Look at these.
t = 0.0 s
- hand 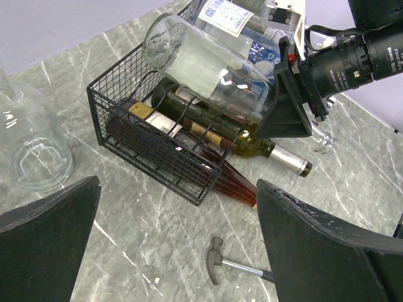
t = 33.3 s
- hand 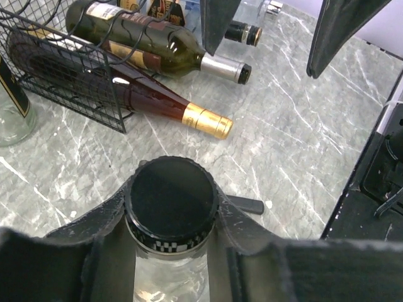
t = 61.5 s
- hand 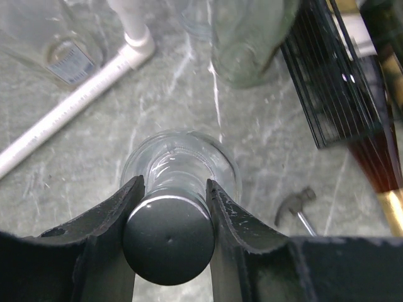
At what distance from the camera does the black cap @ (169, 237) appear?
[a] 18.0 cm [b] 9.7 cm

[b] 9.7 cm

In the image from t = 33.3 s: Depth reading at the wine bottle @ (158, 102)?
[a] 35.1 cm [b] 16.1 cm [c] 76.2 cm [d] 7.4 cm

[a] 35.1 cm

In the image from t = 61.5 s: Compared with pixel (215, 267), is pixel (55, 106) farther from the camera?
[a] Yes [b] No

[a] Yes

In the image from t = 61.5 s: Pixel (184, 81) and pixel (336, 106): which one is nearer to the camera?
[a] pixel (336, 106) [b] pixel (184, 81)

[a] pixel (336, 106)

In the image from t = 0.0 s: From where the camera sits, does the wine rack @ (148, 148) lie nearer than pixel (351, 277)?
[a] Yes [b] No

[b] No

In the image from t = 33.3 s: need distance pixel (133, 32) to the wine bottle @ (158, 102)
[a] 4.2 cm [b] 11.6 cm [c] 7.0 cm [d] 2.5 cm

[b] 11.6 cm

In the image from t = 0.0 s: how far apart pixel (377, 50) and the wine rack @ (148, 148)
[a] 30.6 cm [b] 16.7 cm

[a] 30.6 cm

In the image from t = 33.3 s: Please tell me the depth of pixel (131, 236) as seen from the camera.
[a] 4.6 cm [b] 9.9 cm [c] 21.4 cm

[b] 9.9 cm

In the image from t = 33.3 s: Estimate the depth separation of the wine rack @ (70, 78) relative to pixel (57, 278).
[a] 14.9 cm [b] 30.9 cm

[b] 30.9 cm

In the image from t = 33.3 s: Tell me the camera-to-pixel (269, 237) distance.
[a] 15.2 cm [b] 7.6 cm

[b] 7.6 cm

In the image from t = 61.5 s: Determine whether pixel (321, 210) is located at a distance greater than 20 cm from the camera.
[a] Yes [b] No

[a] Yes

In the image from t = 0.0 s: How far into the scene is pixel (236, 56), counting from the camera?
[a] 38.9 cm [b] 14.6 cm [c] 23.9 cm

[a] 38.9 cm

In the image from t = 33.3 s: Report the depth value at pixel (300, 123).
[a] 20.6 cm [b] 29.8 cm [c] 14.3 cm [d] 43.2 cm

[d] 43.2 cm

